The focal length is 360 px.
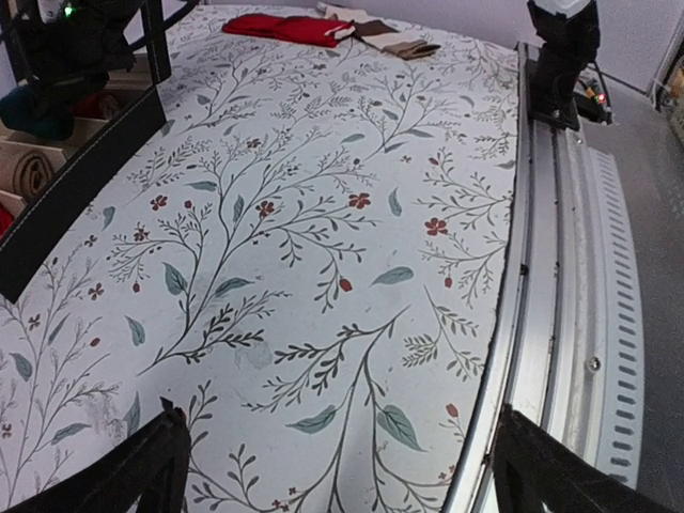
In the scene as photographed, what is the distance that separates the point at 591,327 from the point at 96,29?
1.326ft

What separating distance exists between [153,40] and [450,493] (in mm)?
436

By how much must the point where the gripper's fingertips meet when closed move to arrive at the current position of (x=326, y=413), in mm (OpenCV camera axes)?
(-7, 37, 94)

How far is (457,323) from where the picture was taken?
0.726ft

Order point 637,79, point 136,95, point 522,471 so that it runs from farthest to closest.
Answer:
point 637,79
point 136,95
point 522,471

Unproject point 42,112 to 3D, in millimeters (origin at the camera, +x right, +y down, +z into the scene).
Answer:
(-265, -124, 235)

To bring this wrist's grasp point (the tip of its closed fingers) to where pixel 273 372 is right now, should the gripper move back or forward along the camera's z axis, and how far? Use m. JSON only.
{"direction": "forward", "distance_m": 0.108}

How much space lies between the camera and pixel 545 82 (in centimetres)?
39.1

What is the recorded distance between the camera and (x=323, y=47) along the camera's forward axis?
47.5cm

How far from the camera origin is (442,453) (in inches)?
6.82

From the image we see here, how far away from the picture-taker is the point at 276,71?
42.5 cm

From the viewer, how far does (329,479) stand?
0.542 ft

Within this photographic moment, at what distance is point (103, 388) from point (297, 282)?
14.8cm

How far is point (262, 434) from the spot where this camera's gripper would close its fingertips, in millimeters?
107

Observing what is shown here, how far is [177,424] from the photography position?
8.9 cm

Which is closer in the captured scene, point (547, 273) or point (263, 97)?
point (547, 273)

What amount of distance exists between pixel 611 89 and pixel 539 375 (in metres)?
0.571

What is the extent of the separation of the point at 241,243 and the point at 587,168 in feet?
1.160

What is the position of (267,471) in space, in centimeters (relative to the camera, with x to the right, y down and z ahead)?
(-3.8, 11.6, 16.6)

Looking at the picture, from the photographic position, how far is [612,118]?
0.401 meters

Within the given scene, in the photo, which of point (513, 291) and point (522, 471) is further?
point (513, 291)

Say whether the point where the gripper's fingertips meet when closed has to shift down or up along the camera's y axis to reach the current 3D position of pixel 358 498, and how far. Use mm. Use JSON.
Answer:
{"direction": "down", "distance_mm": 76}

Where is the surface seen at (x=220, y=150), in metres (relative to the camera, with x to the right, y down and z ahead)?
(-0.111, -0.096, 0.323)

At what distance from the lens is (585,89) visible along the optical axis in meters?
0.438

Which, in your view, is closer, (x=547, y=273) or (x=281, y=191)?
(x=547, y=273)

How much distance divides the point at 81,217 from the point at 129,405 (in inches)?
7.31

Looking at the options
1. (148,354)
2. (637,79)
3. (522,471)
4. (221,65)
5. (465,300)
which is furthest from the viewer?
(637,79)
